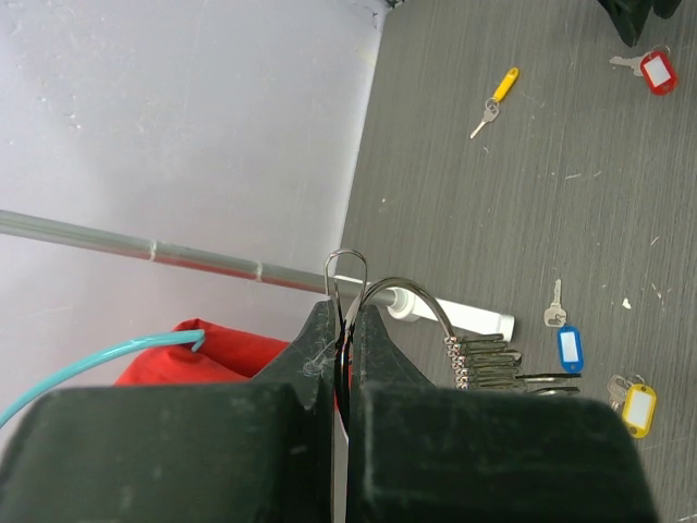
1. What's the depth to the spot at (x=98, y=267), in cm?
62.1 cm
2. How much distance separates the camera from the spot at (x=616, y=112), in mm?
447 mm
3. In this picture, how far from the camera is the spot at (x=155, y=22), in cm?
63.4 cm
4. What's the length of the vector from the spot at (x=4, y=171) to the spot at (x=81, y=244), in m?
0.288 m
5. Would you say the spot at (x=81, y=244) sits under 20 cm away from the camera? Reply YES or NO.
NO
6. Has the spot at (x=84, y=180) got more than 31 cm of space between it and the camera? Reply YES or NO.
YES
